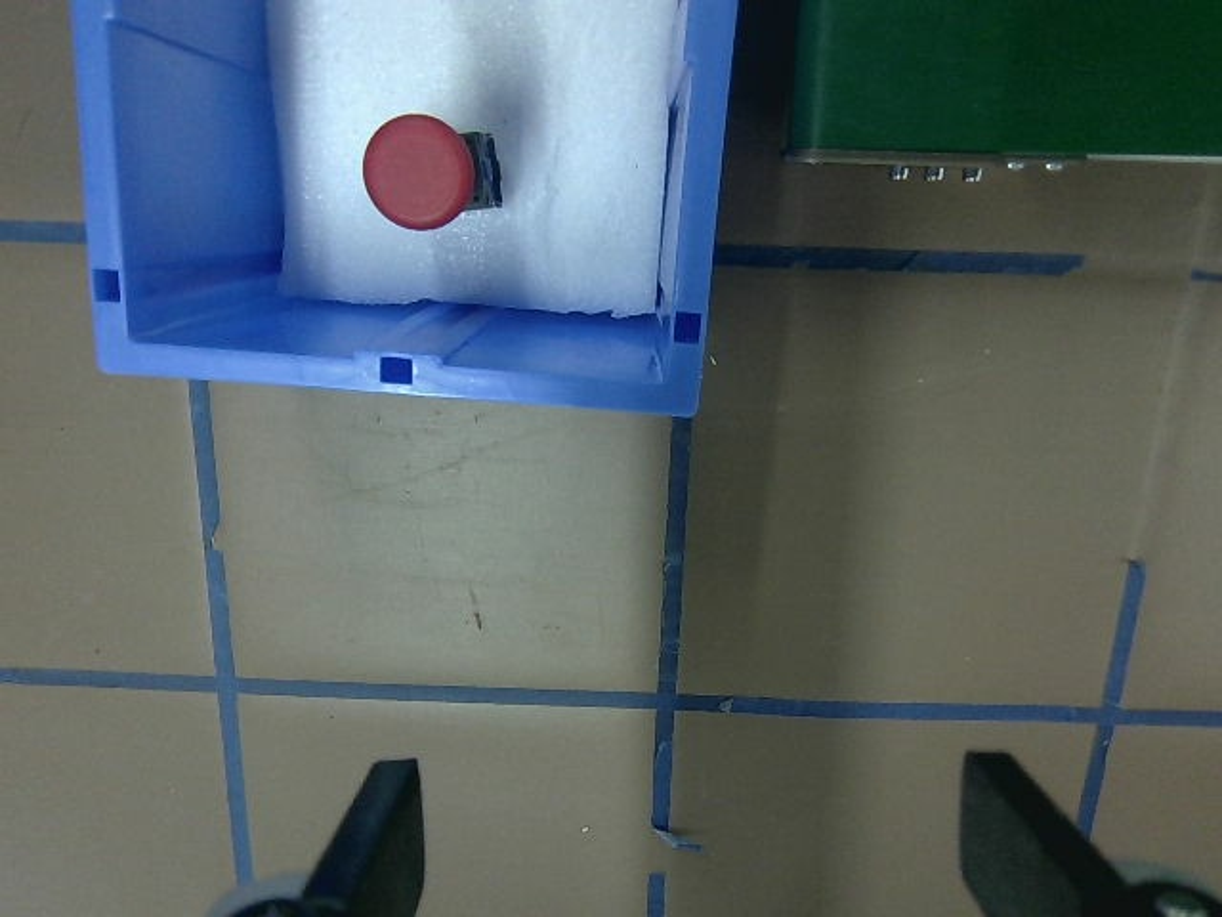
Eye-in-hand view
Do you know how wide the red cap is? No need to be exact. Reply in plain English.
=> That'd be about 38 millimeters.
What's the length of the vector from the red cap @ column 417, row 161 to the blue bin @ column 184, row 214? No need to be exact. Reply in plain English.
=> About 98 millimeters apart.
